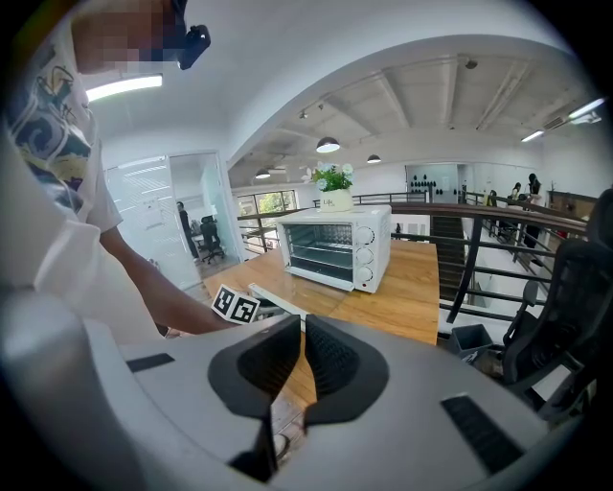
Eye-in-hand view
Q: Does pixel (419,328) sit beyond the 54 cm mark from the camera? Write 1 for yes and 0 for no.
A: 0
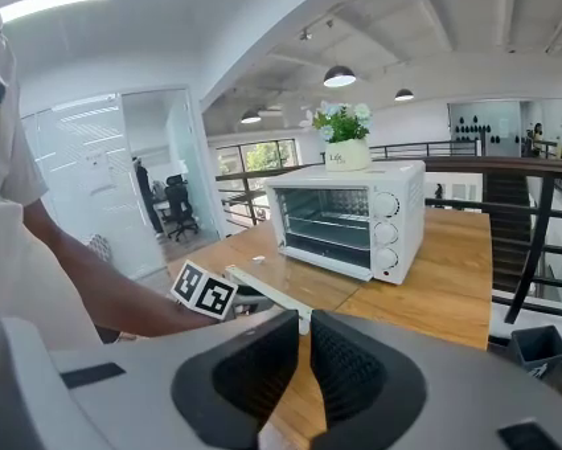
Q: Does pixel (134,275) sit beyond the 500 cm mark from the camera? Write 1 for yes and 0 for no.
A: 0
